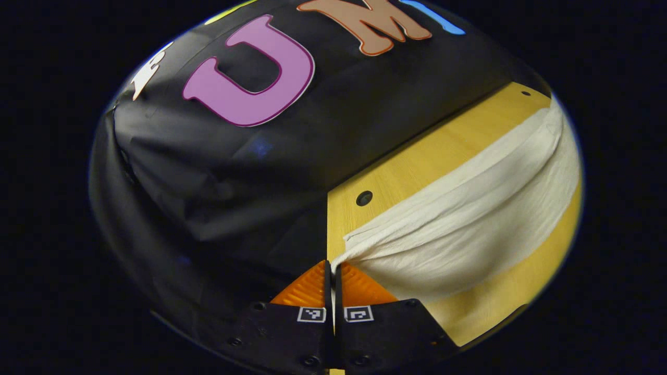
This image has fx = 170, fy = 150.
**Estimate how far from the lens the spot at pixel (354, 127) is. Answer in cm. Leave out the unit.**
39.6

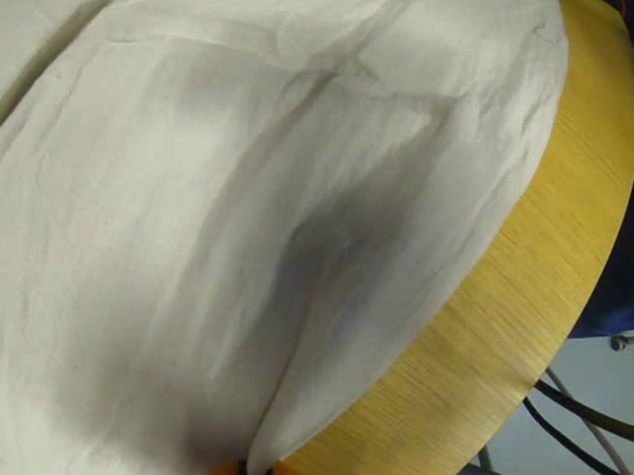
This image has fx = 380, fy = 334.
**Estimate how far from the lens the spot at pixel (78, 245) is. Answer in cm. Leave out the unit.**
13.8

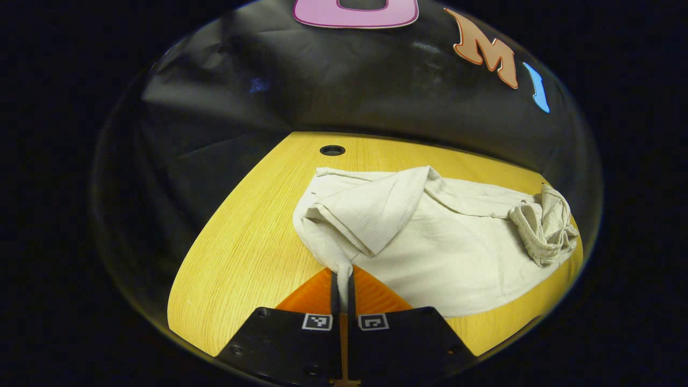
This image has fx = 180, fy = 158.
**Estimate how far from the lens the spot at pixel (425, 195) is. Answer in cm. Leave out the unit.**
20.8

